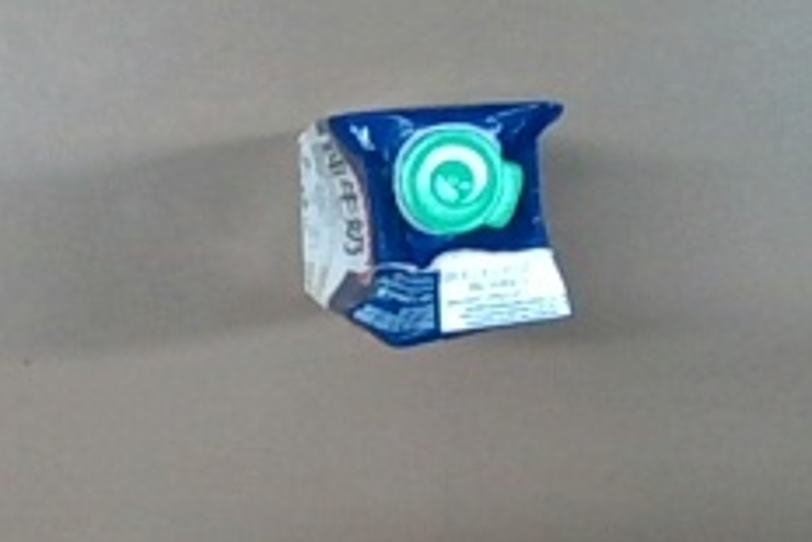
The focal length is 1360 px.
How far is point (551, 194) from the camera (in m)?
0.597
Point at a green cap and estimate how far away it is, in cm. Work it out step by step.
Location: (456, 176)
Opposite edges: (397, 180), (519, 180)
Span in pixels = 519 − 397 = 122 px
Actual span ≈ 3.6 cm
Distance from the camera = focal length × actual span ÷ span in pixels = 1360 × 3.6 ÷ 122 = 40.1 cm
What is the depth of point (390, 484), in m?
0.625
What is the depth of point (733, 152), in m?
0.594
